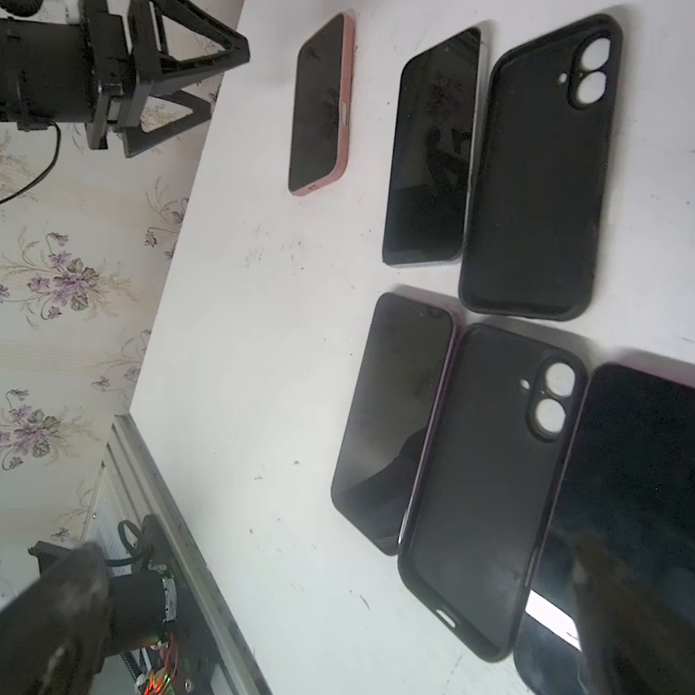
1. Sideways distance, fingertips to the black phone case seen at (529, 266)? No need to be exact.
Right: 11 cm
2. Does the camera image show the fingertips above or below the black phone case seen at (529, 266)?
Below
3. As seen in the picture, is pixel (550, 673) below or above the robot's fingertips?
Below
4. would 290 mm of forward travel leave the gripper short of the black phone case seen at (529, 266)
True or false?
False
